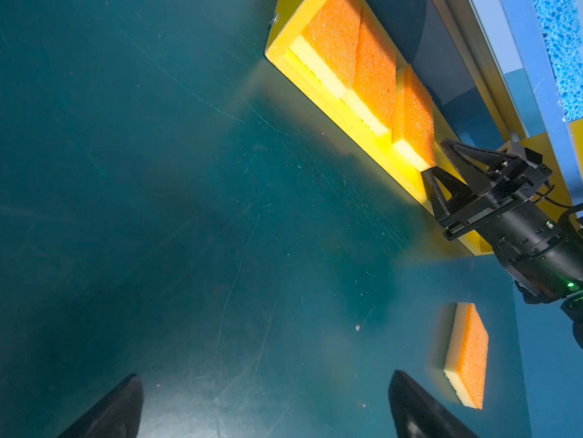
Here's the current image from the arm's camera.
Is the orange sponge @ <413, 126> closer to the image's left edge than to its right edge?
no

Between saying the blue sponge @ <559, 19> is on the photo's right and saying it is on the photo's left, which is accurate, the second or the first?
the first

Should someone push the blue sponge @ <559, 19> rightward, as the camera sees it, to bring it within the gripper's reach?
no

